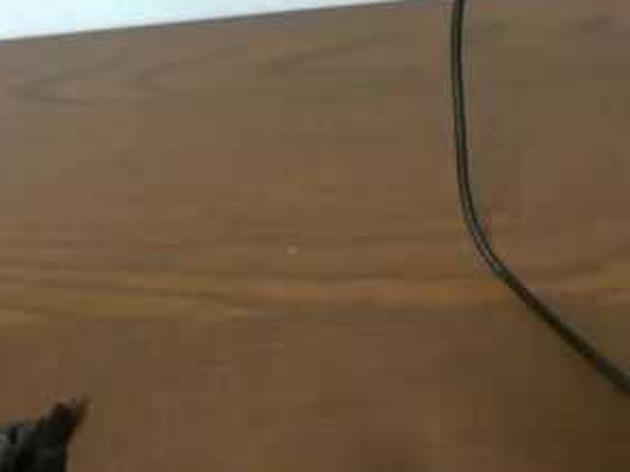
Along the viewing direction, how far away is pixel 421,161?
approximately 38.5 cm
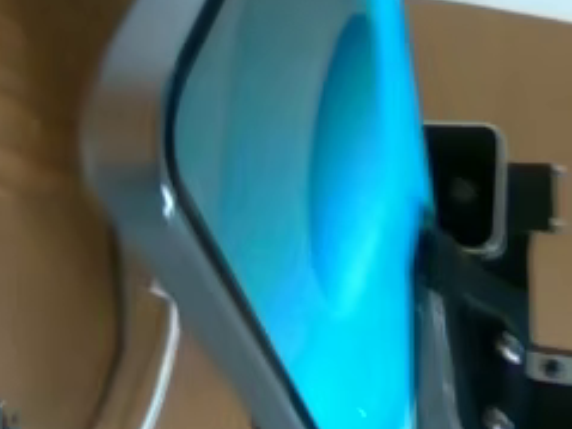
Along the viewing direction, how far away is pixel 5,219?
approximately 44.2 cm
